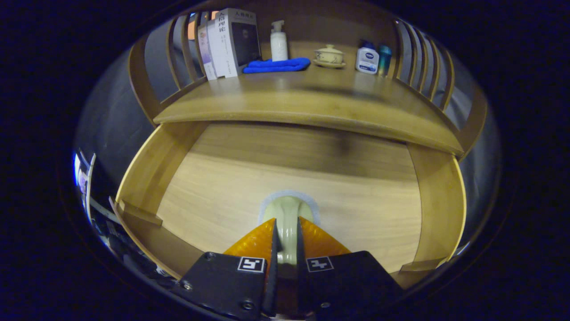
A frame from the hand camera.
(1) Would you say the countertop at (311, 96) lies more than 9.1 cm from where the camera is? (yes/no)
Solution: yes
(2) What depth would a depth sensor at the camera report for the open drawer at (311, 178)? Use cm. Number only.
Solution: 21
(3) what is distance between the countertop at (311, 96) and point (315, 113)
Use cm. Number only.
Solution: 5
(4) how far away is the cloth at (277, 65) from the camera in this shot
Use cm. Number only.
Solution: 24
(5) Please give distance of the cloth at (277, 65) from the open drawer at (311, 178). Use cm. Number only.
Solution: 28
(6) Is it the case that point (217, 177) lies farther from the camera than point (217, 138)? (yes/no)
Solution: no
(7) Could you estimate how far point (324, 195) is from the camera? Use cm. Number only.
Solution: 19
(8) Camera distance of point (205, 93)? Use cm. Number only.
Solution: 21
